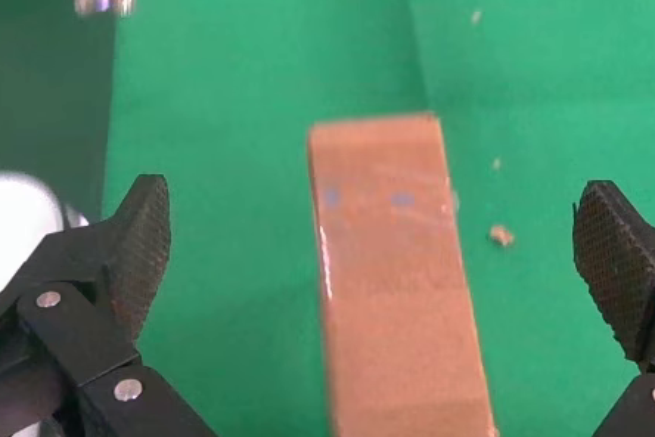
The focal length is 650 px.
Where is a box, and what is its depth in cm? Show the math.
Position in the image: (393, 272)
Opposite edges: (321, 301), (468, 288)
Size in the image = √((468 - 321)² + (301 - 288)²) = 148 px
Physical size ≈ 5.1 cm
Depth = focal length · physical size / size in the image = 650 · 5.1 / 148 = 22.4 cm
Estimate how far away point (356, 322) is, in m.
0.222
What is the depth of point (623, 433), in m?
0.078
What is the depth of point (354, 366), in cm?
21.5
